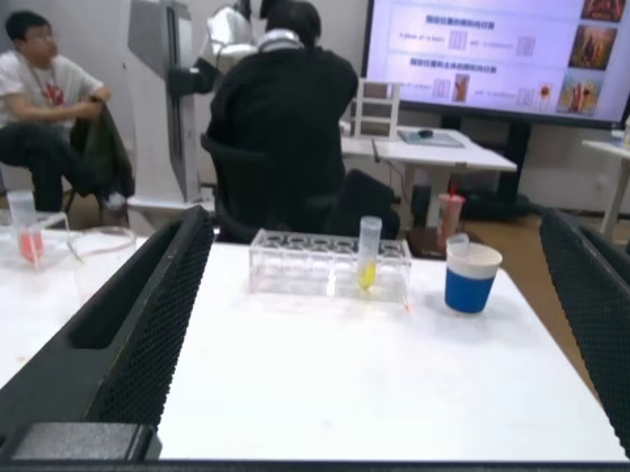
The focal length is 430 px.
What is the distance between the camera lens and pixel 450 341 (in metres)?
0.551

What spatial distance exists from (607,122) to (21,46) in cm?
363.5

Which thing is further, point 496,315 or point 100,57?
point 100,57

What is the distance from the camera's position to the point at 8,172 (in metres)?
3.303

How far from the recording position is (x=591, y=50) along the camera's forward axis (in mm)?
2735

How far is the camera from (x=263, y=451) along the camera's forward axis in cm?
38.6

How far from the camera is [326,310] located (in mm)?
616

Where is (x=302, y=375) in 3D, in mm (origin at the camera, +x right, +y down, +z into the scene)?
(-13, 159, 485)

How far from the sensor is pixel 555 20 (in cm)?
269.3

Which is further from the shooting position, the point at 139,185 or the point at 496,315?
the point at 139,185

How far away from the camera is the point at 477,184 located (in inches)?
131.23

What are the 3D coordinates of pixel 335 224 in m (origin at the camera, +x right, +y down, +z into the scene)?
(0.064, -0.033, 1.297)

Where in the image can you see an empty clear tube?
[458,245]

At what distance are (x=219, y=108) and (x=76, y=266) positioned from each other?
0.848m

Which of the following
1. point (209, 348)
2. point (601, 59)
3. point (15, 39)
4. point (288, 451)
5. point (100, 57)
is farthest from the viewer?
point (100, 57)

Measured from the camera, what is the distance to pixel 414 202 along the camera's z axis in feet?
9.975

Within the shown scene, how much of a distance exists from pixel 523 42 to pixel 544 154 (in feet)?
2.978

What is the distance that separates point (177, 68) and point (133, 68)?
0.213 m
